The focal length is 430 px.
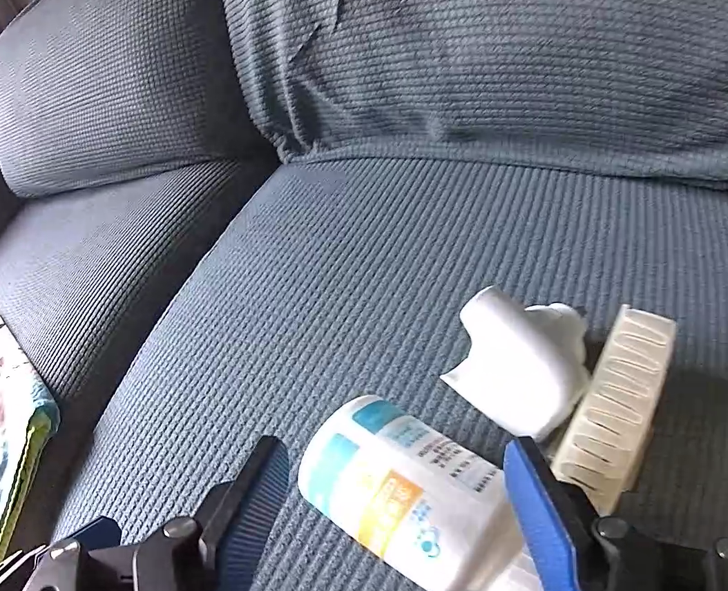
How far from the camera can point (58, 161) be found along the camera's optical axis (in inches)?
18.56

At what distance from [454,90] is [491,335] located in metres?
0.19

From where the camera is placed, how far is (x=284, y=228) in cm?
32.1

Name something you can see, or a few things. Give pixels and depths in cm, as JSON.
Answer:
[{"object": "sofa seat", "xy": [401, 265], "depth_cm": 25.6}]

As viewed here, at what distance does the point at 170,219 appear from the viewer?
0.38m

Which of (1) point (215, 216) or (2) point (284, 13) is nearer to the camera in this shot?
(2) point (284, 13)

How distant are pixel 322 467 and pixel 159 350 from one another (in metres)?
0.20

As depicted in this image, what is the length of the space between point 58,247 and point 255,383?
16.13 inches

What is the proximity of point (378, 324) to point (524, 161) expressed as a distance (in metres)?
0.17

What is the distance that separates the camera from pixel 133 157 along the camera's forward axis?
432mm

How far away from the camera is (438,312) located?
0.22m

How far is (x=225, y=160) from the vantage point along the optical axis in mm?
425

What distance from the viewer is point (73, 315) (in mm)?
325

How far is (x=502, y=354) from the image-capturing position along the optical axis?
146 mm

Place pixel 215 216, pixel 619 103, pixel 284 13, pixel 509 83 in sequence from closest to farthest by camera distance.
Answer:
1. pixel 619 103
2. pixel 509 83
3. pixel 284 13
4. pixel 215 216

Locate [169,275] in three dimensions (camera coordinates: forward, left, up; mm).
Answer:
(347, 172, 20)

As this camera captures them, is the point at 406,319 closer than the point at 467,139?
Yes

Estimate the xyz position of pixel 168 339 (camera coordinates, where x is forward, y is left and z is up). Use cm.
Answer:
(28.5, 14.4, -2.9)
